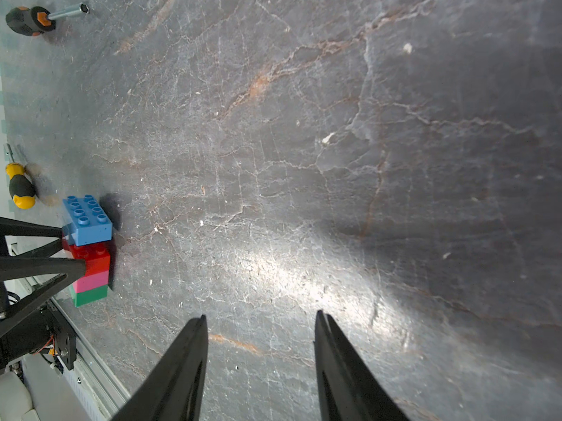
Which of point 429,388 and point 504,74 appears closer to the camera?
point 504,74

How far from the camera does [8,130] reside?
0.463 meters

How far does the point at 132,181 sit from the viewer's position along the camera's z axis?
229 mm

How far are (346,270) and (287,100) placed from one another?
0.312 feet

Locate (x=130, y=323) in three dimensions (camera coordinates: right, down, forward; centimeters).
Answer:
(-18.0, 12.5, 26.5)

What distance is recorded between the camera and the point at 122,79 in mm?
218

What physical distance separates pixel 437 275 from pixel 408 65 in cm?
8.8

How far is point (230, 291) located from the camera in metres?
0.179

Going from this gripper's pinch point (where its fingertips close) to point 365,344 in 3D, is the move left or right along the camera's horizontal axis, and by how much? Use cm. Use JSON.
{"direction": "right", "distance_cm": 5.4}

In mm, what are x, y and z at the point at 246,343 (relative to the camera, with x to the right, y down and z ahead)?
(-27, 93, 177)

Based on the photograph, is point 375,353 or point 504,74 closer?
point 504,74

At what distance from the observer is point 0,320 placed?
7.38 inches

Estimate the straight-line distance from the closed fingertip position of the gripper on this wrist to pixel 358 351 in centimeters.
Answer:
6.9

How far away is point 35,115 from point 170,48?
1.252ft

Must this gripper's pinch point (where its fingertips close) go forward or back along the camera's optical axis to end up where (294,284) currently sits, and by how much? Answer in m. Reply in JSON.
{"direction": "forward", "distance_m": 0.054}

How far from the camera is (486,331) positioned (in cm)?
10.9

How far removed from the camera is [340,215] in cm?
13.1

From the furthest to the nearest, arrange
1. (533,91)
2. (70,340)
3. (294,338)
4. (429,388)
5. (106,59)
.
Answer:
(70,340) → (106,59) → (294,338) → (429,388) → (533,91)

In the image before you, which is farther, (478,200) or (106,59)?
(106,59)

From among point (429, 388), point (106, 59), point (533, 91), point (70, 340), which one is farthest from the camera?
point (70, 340)

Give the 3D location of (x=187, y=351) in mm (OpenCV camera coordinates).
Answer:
(-30, 41, 73)

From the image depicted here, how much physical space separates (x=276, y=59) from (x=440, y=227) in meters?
0.118

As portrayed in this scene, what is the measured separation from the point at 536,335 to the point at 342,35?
143 mm

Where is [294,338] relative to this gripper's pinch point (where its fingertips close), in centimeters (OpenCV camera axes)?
(1.7, 2.9, 6.0)

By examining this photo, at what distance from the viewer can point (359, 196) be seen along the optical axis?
125mm

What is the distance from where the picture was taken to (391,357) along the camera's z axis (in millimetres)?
128

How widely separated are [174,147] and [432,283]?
0.192m
